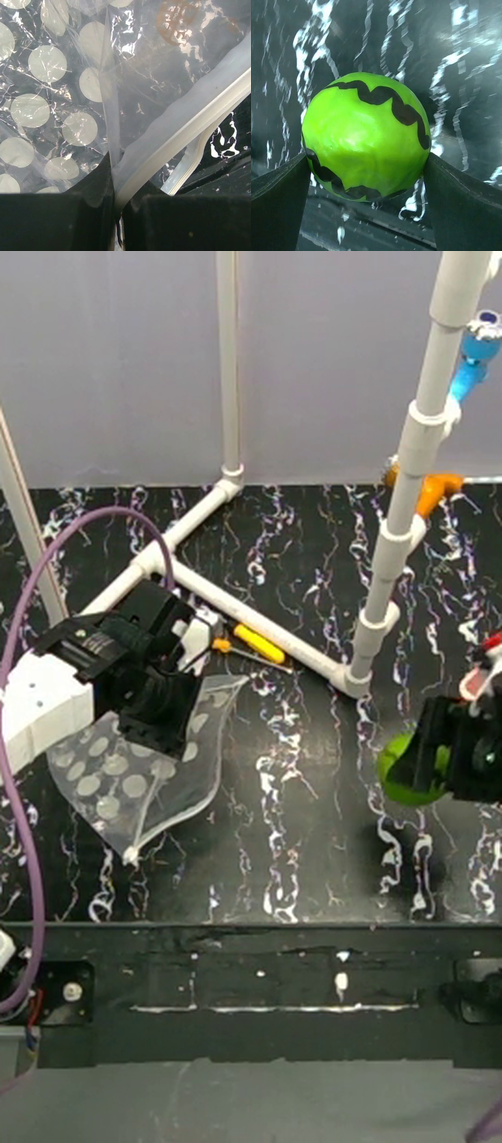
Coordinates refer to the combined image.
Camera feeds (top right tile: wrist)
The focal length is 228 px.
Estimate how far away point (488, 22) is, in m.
0.205
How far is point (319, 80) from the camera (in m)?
0.298
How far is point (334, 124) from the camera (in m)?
0.113
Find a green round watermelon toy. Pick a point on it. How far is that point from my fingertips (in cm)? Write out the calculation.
Where the fingertips would meet: pixel (367, 156), depth ≈ 14.9 cm
Green round watermelon toy: pixel (365, 136), depth ≈ 11.0 cm
Forward = object depth - fingertip depth = 11.0 - 14.9 = -3.9 cm
Right of the fingertips ≈ 0.0 cm
Down from the fingertips ≈ -1.5 cm
Distance = sqrt(forward^2 + right^2 + down^2) = sqrt((-3.9)^2 + 0.0^2 + (-1.5)^2) = 4.2 cm
